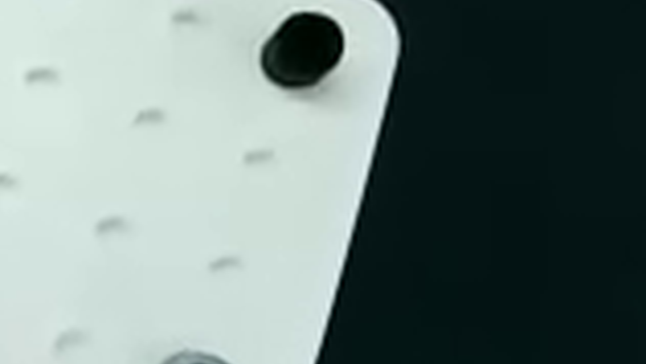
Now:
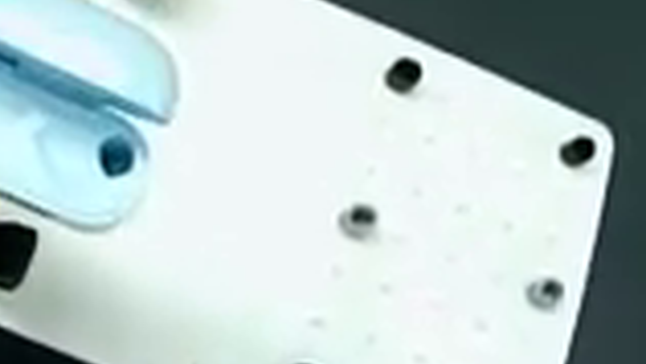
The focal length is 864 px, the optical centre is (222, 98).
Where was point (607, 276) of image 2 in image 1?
[383, 332]
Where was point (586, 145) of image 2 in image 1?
[323, 30]
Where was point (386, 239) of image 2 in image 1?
out of view
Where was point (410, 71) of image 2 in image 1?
out of view
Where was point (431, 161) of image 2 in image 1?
out of view
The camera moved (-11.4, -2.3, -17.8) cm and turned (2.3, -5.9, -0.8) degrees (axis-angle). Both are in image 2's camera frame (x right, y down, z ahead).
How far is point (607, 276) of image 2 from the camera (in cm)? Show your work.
Match in image 1: (383, 332)
Lens distortion: too large to triangulate
Depth ≈ 32.7 cm
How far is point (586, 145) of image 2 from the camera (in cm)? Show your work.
Match in image 1: (323, 30)
Lens distortion: too large to triangulate
Depth ≈ 32.8 cm
